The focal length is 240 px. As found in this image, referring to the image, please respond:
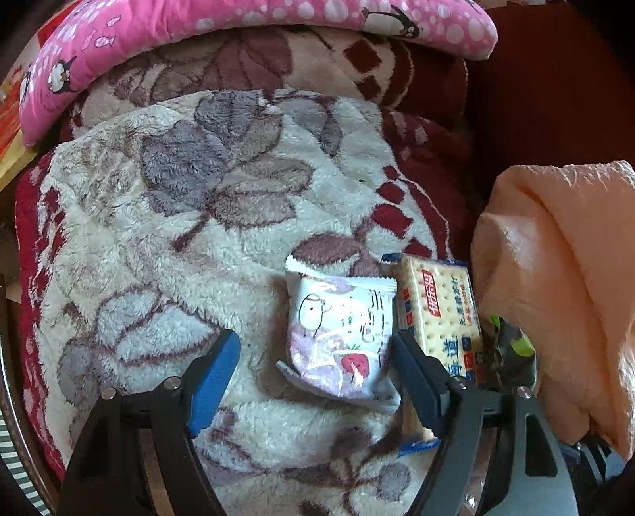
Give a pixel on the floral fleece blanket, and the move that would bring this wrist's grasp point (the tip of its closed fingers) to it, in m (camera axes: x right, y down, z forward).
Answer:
[178, 237], offset (-0.079, -0.052, -0.006)

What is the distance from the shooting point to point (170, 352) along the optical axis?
10.4 cm

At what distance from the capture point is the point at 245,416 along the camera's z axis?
0.10 metres

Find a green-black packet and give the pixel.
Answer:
(512,349)

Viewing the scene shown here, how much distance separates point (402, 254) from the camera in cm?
14.2

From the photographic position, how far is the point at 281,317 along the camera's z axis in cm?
12.5

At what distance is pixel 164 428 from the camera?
48 millimetres

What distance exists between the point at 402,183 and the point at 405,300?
4.50 inches

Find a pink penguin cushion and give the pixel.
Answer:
(237, 24)

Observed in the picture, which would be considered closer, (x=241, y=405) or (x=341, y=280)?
(x=241, y=405)

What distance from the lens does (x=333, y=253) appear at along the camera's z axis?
0.15 m

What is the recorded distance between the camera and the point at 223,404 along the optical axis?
0.10 m

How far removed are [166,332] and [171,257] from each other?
43 mm

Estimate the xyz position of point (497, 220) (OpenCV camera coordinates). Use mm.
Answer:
(138, -36, 147)

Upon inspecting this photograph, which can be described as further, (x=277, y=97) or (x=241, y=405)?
(x=277, y=97)

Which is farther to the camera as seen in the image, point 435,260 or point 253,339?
point 435,260

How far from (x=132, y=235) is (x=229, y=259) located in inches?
2.75

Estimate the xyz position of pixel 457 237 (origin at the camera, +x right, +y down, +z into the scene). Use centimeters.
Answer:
(12.3, -2.6, 18.6)

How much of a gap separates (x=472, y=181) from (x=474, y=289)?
0.446ft

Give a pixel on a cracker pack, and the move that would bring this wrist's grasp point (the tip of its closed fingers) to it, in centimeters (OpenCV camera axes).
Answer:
(436,310), offset (6.9, -1.0, -0.5)

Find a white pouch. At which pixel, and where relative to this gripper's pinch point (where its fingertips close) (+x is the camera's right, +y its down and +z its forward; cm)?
(341, 337), offset (1.1, -0.3, -2.5)

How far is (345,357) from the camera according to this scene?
4.01 inches
